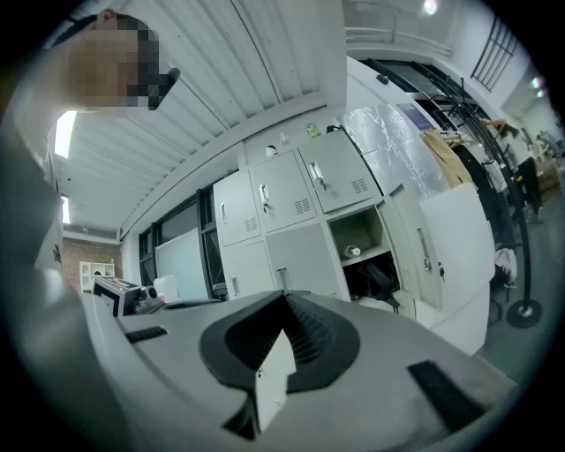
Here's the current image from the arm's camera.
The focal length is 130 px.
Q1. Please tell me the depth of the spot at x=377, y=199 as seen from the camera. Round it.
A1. Roughly 21 inches.

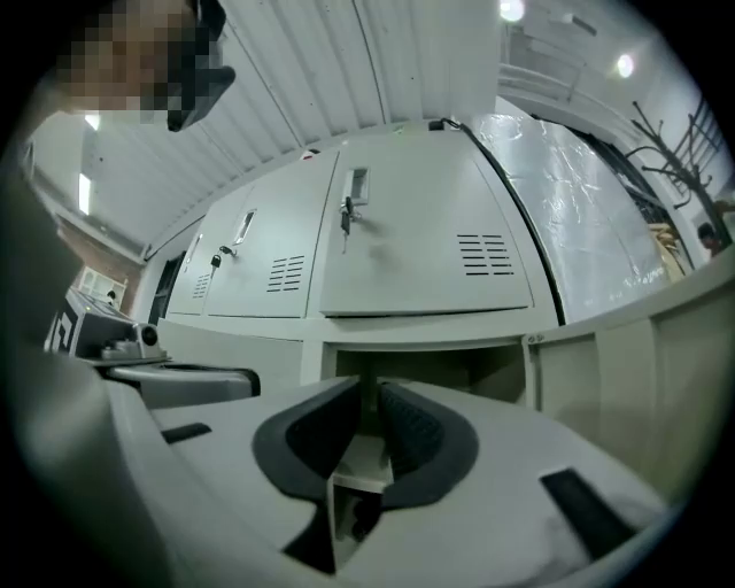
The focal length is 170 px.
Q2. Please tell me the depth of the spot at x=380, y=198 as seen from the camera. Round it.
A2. Roughly 10 inches.

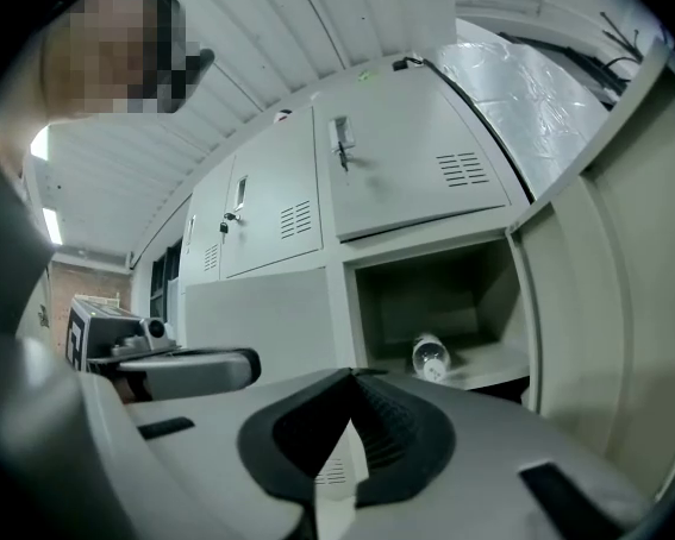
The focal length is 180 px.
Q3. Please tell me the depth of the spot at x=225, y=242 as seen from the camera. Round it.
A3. Roughly 16 inches.

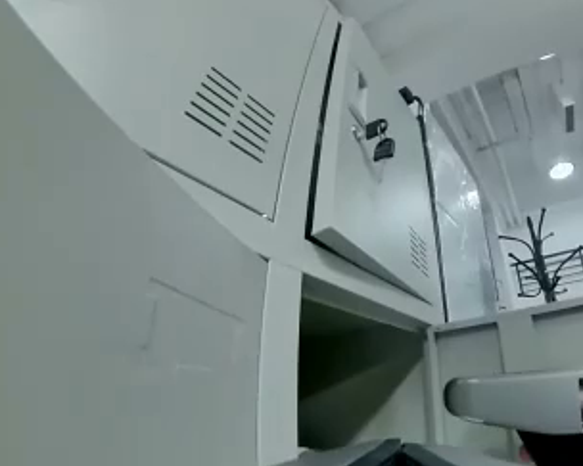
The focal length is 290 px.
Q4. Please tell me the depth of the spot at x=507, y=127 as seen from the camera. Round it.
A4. Roughly 139 inches.

